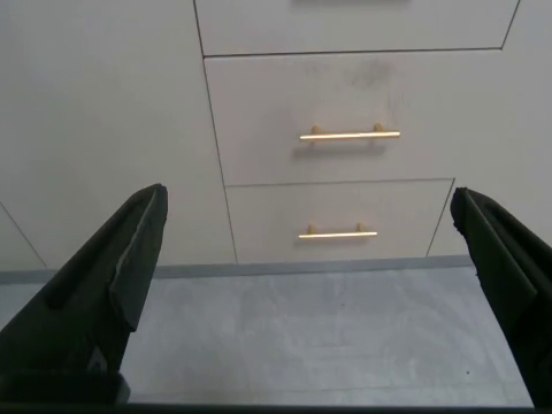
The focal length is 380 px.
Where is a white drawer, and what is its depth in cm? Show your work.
Location: (277, 93)
Edge pixels: (215, 121), (495, 113)
Span in the image = √((495 − 215)² + (121 − 113)²) = 280 px
Real span ≈ 45.0 cm
Depth = focal length × real span ÷ span in the image = 380 × 45.0 ÷ 280 = 61.1 cm
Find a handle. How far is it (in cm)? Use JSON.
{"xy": [380, 133], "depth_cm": 60.7}
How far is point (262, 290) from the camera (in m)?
0.826
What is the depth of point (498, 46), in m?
0.530
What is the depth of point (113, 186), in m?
0.659
